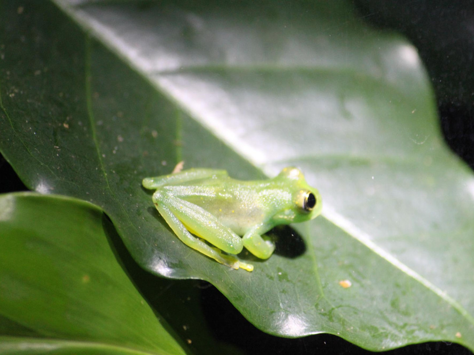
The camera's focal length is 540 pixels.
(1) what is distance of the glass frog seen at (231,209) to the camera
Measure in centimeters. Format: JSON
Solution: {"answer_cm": 8.5}
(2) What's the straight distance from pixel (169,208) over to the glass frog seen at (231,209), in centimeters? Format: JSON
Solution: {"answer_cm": 1.3}
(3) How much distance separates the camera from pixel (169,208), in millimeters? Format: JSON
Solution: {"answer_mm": 76}
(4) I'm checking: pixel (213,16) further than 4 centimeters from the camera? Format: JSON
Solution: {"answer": true}
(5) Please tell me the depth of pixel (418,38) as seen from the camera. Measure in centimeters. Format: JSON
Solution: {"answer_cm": 8.2}
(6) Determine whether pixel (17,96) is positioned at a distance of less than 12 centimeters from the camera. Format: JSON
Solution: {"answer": true}
